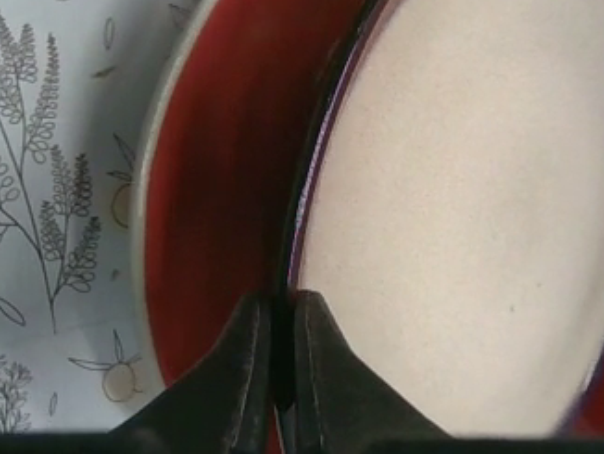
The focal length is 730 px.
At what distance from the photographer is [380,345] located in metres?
0.20

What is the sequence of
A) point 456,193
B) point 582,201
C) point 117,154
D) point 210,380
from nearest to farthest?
1. point 210,380
2. point 117,154
3. point 456,193
4. point 582,201

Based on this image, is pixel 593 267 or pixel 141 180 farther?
pixel 593 267

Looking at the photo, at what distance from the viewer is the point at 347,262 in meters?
0.18

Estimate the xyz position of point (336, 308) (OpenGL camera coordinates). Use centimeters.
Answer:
(0.8, -2.0, -18.1)

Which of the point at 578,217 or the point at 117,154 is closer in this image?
the point at 117,154

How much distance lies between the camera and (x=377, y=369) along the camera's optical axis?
19.6 cm

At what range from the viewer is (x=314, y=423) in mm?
82

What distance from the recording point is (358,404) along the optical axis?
8.7 centimetres

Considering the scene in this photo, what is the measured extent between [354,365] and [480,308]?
129 millimetres

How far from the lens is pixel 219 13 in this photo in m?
0.16

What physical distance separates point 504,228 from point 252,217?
9.4cm

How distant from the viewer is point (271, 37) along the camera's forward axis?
6.41 inches

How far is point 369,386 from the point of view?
3.69 inches

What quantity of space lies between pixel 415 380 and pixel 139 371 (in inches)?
3.04

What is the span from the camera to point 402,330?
7.88 inches

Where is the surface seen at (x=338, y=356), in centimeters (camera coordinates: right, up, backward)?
(0.5, -1.9, -10.5)

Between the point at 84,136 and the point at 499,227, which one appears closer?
the point at 84,136

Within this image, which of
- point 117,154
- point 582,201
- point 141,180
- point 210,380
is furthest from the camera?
point 582,201

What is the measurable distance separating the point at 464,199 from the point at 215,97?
0.08 meters

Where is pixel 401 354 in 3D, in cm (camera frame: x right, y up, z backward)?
(2.7, -3.5, -20.2)

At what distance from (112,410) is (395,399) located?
0.405 feet
